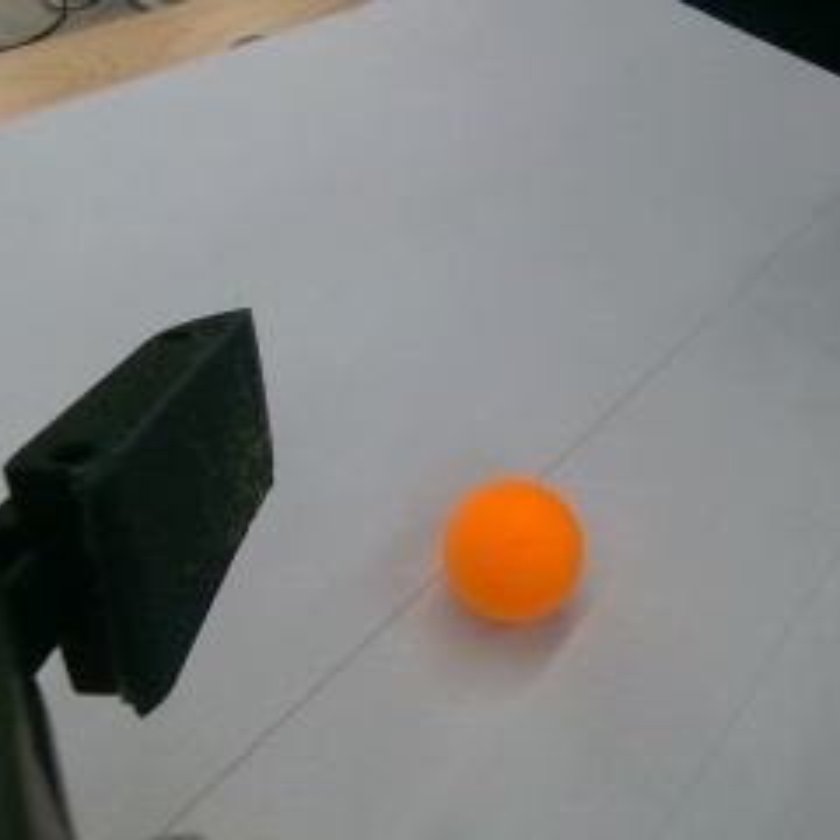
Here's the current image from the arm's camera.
The ball is roughly 4 centimeters across.
